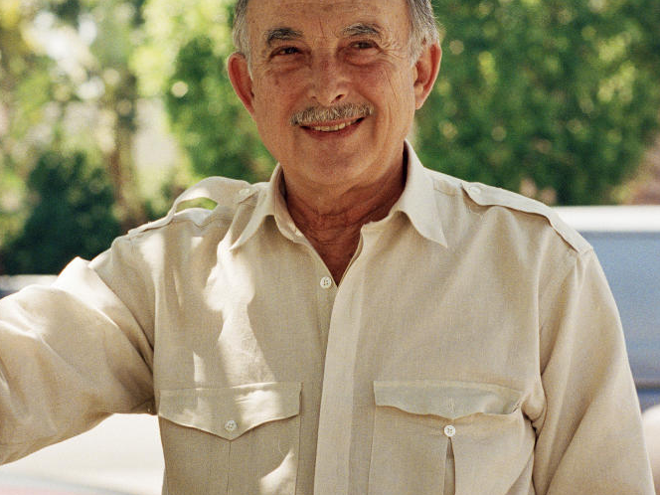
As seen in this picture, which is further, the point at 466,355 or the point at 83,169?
the point at 83,169

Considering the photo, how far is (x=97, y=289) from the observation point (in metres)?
1.97

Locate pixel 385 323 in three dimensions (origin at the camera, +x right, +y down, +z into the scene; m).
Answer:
(0.09, 0.12, 1.86)

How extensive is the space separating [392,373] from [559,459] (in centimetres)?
32

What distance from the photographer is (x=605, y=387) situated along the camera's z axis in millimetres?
1859

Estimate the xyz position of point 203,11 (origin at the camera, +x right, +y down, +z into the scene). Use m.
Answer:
(-2.08, -3.87, 19.07)

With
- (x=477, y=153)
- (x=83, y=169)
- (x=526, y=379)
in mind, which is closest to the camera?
(x=526, y=379)

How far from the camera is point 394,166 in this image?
6.62ft

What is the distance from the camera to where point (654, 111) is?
835 inches

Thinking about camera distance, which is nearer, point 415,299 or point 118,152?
point 415,299

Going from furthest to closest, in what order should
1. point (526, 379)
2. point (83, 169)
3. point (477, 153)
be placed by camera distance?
point (83, 169) → point (477, 153) → point (526, 379)

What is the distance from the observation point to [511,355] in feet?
5.99

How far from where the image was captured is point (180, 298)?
1.95 m

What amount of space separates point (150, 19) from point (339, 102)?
1978 centimetres

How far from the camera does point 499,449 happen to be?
1.81 meters

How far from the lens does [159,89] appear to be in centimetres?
2019

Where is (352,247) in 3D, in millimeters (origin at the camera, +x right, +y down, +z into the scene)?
(38, -1, 2003)

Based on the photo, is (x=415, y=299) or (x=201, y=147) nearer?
(x=415, y=299)

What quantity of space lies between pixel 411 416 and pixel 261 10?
0.72 m

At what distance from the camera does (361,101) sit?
193 centimetres

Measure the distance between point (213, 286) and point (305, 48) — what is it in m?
0.43

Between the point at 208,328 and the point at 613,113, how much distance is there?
62.9ft

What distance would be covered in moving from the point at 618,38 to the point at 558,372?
19201mm
